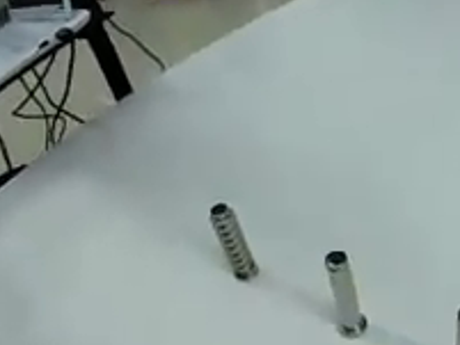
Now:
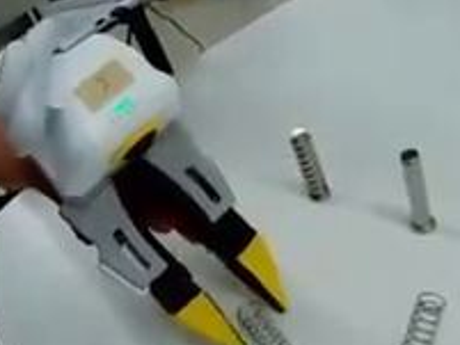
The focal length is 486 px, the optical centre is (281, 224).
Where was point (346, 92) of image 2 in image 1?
[296, 141]
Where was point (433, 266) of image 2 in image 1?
out of view
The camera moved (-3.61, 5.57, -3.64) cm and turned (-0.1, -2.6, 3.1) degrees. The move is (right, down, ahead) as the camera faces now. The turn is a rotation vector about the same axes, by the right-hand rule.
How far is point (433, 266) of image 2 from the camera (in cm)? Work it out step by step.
In image 1: out of view, so can't triangulate
Depth by eye ≈ 28.3 cm
